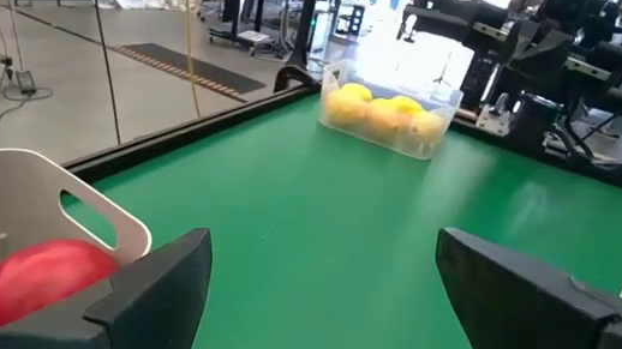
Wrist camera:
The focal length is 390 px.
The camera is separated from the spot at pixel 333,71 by 62.1 cm.
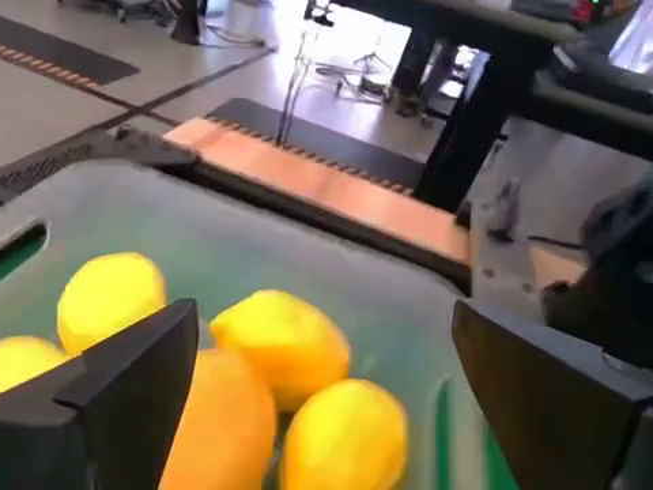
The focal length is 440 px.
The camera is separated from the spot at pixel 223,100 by 280.8 cm.
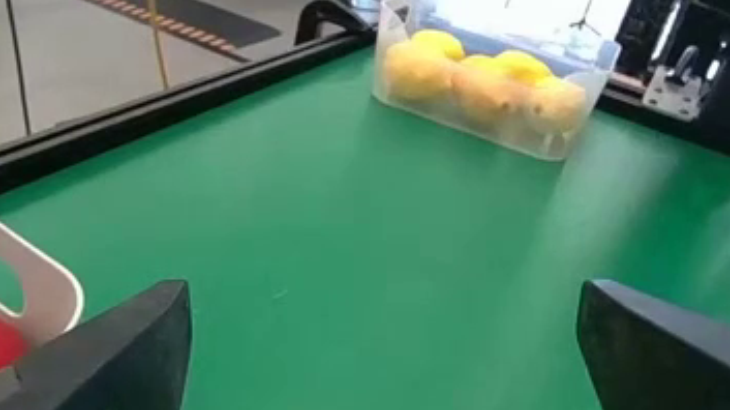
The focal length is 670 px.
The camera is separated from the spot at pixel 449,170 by 50.2 cm.
